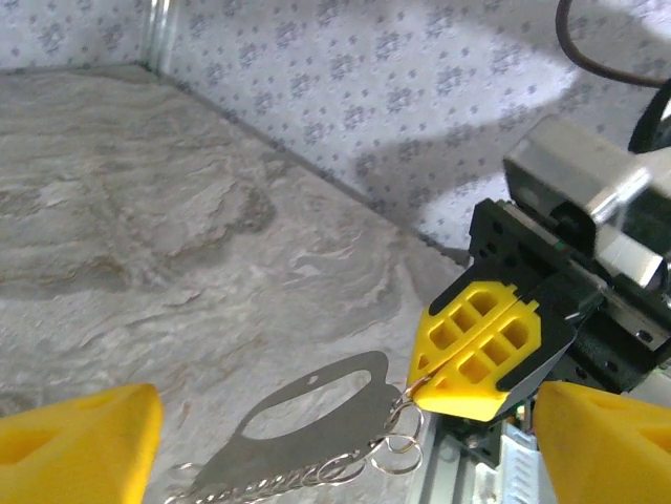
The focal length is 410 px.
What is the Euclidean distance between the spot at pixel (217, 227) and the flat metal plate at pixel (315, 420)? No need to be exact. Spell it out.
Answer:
twenty-six centimetres
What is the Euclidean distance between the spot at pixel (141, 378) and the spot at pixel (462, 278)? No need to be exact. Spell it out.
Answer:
twenty-eight centimetres
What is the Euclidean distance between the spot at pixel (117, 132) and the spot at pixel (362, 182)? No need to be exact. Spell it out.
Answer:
forty-one centimetres
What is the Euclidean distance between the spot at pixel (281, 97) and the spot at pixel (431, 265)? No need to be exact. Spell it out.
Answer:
forty-two centimetres
